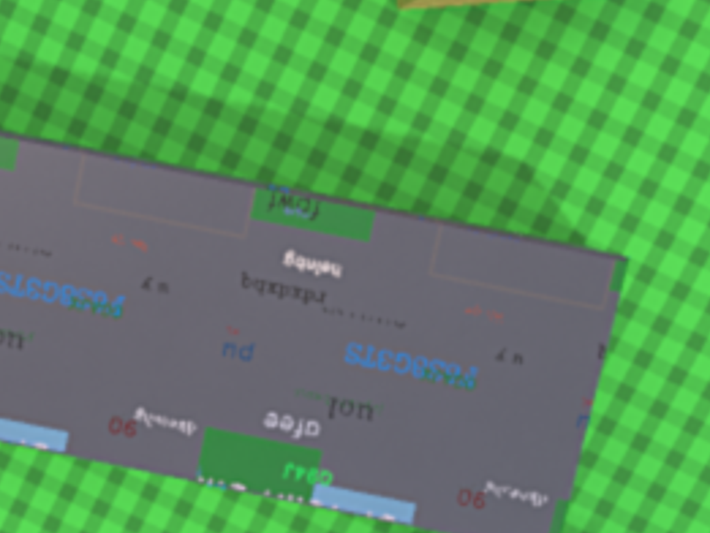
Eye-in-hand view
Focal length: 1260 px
From the point at (x=431, y=344), how far is the point at (x=150, y=140), in inches? Roughly is fine. Answer: 3 inches
What's the 3D distance the box at (x=243, y=333) to the point at (x=99, y=284), in inches? Roughly is fine. Answer: 1 inch
In three-dimensional space, how far apart are the point at (x=567, y=441) and the point at (x=482, y=20), in inches? Roughly is fine. Answer: 3 inches
Work out how far the box at (x=243, y=333) is from the camera's viewpoint. Give it in inches. Roughly is fine. Answer: 10 inches
